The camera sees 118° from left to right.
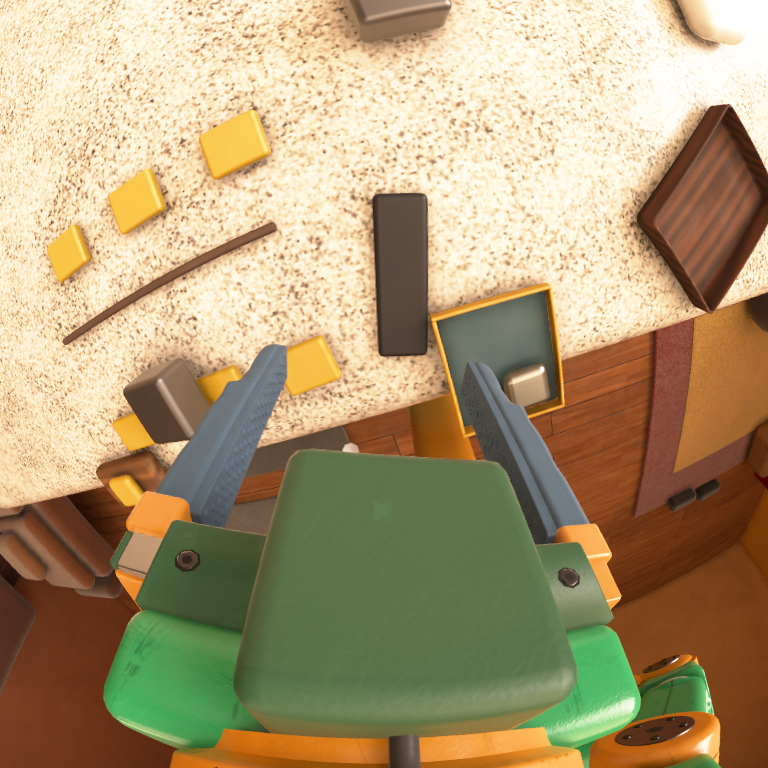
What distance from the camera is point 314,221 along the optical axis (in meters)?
0.318

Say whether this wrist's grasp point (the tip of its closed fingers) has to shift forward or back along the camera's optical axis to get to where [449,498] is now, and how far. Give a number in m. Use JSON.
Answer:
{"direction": "back", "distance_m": 0.125}

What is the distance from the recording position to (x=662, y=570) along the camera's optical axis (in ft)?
7.755

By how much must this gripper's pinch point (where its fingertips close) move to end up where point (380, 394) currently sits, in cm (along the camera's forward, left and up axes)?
(23.6, 0.0, -1.8)

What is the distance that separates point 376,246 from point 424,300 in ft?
0.223

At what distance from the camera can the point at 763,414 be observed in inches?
61.71

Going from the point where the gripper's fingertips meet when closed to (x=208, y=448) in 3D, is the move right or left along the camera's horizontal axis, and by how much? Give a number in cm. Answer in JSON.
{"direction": "left", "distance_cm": 4.4}

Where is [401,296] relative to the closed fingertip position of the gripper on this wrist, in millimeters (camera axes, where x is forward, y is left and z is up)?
(173, -20, 75)

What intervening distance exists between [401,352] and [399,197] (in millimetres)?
149

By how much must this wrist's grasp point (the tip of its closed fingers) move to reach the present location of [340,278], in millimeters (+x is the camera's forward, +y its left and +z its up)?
(176, 38, 94)

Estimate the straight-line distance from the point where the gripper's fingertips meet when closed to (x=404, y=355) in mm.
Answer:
205

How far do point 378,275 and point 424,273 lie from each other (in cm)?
4.2

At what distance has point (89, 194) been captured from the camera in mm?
282

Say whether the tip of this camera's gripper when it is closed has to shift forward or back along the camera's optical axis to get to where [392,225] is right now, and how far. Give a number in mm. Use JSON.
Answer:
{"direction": "forward", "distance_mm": 142}

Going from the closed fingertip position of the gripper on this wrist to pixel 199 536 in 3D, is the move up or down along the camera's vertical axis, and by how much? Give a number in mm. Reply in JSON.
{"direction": "down", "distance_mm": 34}

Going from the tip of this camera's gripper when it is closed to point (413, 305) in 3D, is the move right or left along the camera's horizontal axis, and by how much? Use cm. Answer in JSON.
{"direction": "right", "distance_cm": 3.1}

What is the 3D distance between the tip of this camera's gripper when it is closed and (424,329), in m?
0.200

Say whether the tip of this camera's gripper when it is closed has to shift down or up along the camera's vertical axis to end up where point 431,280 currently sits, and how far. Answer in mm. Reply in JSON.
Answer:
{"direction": "up", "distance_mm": 93}

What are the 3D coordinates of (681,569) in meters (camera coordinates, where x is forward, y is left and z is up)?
(2.426, -2.816, -1.756)

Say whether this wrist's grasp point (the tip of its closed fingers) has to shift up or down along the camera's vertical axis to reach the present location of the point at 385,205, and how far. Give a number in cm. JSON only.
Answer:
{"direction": "up", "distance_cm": 15.0}
